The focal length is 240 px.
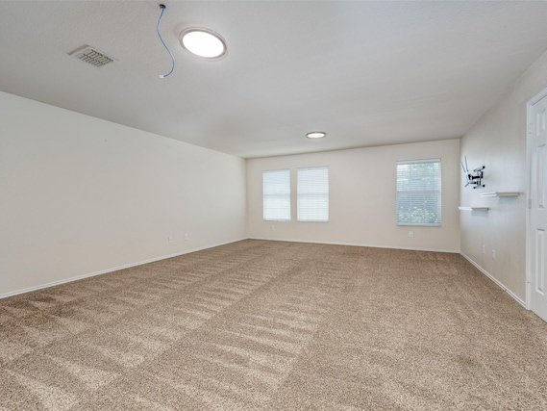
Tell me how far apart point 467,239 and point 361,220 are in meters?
2.11

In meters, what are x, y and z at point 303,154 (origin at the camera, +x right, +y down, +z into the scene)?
(0.84, -1.40, 6.54)

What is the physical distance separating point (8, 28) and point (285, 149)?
4700 millimetres

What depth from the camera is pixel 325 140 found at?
5.09 meters

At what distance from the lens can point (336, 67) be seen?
2328mm

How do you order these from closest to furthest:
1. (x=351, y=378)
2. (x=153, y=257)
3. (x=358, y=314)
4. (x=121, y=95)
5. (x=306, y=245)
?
(x=351, y=378), (x=358, y=314), (x=121, y=95), (x=153, y=257), (x=306, y=245)

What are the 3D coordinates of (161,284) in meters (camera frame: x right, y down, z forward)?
(-1.53, 1.08, 3.37)

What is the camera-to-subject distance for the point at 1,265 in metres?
3.03

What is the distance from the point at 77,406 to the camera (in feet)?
4.46

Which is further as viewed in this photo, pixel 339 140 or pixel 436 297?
pixel 339 140

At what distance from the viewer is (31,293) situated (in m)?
3.16

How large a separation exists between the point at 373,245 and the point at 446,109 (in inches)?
132

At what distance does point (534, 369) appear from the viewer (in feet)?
4.83

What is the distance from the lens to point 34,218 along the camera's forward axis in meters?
3.29

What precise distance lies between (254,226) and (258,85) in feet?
16.6

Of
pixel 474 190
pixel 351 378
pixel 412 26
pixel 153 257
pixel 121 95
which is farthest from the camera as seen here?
pixel 153 257

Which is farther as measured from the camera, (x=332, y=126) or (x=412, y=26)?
(x=332, y=126)

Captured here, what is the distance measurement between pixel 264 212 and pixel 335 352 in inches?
219

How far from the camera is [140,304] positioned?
2717 millimetres

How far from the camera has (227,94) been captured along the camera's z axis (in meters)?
2.96

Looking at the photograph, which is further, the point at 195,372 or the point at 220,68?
the point at 220,68

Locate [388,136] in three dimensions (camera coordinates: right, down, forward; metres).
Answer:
(2.36, -1.41, 4.75)

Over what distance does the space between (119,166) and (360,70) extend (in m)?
4.01
